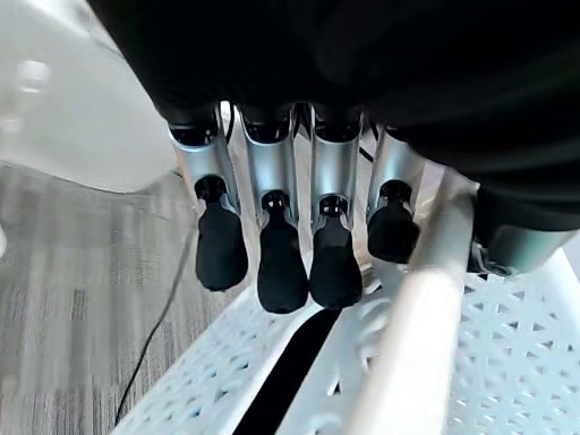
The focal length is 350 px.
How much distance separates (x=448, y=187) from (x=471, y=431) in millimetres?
166

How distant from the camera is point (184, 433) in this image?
4.73 inches

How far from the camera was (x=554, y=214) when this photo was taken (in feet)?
0.261

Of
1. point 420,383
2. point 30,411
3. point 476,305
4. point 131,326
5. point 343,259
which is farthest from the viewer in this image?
point 131,326

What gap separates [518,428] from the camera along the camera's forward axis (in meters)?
0.169

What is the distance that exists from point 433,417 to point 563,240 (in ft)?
0.213

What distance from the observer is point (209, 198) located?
11.6 centimetres

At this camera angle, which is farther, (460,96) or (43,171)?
(43,171)

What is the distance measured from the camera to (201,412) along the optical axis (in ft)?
0.408

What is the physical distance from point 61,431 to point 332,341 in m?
0.681

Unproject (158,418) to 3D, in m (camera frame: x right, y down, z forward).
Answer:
(-0.054, 0.083, 0.143)

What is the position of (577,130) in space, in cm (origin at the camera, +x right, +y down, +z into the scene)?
(4.9, -1.5, 5.9)

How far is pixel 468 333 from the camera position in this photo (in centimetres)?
15.2

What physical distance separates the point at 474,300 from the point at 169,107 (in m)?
0.132

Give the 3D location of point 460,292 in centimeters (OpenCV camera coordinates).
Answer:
(4.0, 1.7, 7.8)

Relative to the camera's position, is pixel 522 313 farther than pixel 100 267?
No

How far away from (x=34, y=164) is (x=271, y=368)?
2.713 ft

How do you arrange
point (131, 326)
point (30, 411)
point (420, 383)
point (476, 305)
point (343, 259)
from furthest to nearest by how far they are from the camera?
1. point (131, 326)
2. point (30, 411)
3. point (476, 305)
4. point (343, 259)
5. point (420, 383)

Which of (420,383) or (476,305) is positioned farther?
(476,305)

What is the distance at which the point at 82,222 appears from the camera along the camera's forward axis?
0.776 metres

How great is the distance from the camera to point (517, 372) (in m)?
0.152

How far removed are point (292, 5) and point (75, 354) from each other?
75.2 centimetres

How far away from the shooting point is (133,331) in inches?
29.06
